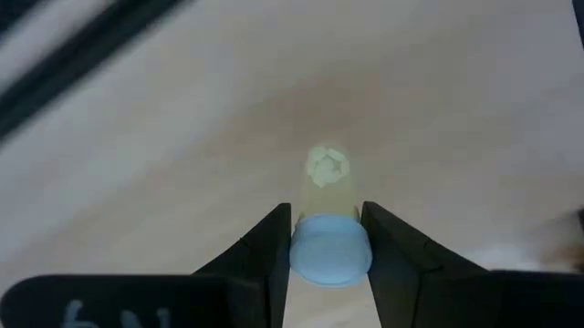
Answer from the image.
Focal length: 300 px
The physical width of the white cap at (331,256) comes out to 24mm.
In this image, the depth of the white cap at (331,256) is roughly 88mm.
